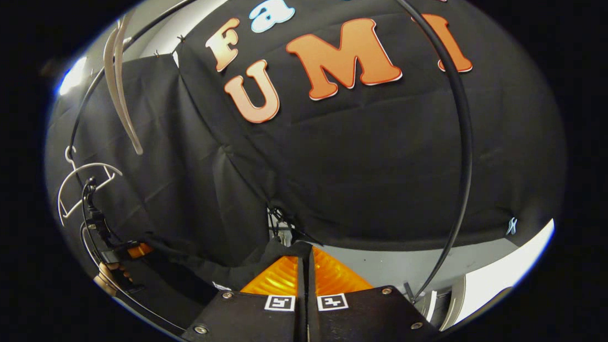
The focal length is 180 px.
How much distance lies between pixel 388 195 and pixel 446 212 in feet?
1.298

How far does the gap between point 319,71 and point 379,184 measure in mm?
651

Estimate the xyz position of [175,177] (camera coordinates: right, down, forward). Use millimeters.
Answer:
(-737, 46, 812)

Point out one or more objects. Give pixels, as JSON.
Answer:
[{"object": "white hanger", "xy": [74, 209]}]

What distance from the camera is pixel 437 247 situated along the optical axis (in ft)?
2.849

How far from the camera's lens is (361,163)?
78.6 cm

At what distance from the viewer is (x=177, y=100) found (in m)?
0.853

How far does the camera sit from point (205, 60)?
29.66 inches

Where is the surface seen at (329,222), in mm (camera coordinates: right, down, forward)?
(176, 405, 1152)

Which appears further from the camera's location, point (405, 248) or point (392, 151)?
point (405, 248)

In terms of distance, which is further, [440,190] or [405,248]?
[405,248]

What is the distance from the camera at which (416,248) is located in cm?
96.2

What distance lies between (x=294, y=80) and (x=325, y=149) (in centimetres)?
38.7

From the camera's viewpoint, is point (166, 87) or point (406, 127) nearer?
point (406, 127)

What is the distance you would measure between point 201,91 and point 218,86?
177mm

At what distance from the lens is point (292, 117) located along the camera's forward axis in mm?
788

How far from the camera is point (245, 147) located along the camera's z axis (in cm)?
108.9

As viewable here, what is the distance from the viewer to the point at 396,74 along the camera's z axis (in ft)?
1.590
